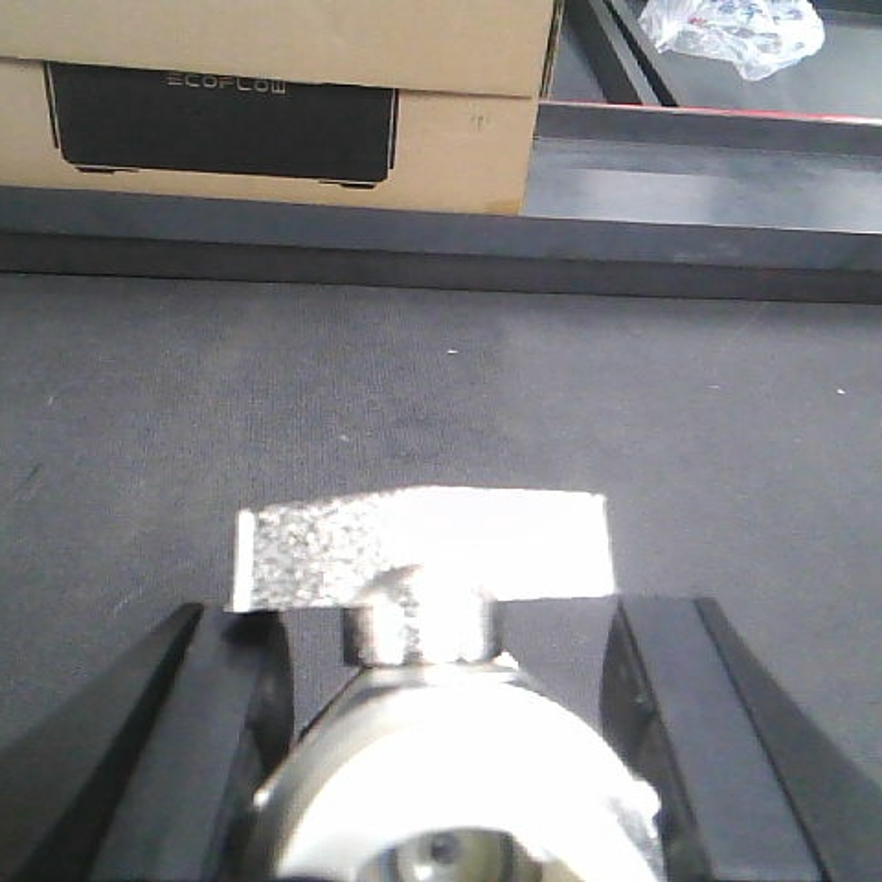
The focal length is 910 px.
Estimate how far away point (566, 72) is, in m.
1.42
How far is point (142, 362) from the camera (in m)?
0.67
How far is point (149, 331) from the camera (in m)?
0.69
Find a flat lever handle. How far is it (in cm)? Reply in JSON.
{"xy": [421, 533], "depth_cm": 10.5}
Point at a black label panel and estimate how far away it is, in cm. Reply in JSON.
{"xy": [214, 83], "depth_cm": 65.8}
